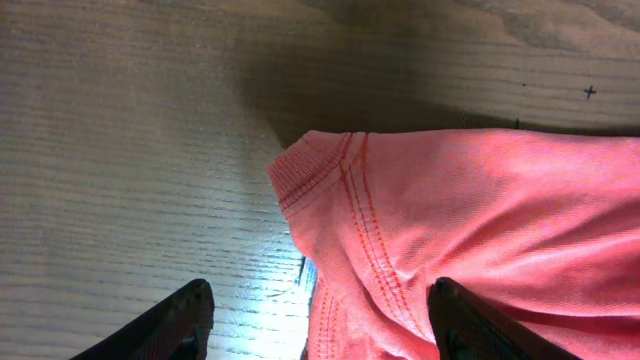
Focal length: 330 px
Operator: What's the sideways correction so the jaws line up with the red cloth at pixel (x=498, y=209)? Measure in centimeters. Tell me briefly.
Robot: Roughly 8.0 cm to the right for the red cloth.
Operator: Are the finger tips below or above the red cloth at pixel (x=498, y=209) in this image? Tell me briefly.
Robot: In the image, the finger tips are below the red cloth at pixel (x=498, y=209).
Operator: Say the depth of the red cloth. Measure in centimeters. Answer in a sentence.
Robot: I'd estimate 14.6 cm.
